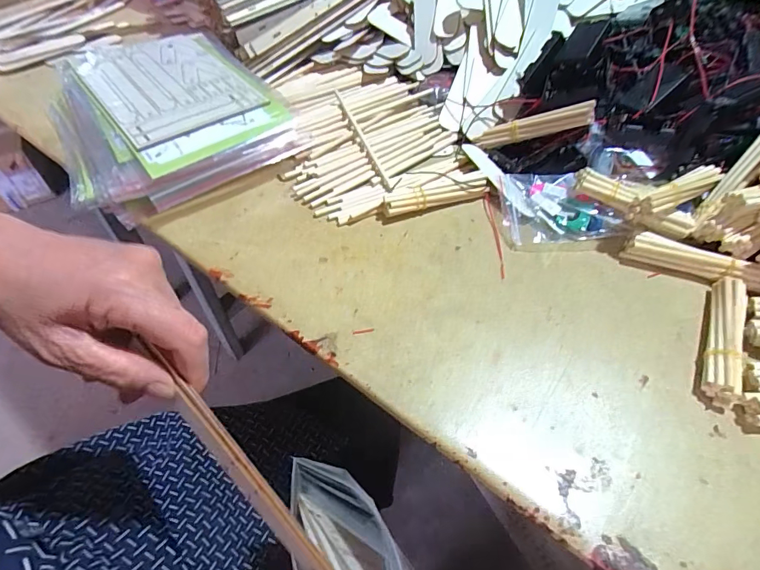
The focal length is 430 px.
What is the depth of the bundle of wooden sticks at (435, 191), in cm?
39.9
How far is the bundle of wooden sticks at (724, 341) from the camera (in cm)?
30.1
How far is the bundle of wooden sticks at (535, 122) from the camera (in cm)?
42.6
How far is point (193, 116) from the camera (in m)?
0.418
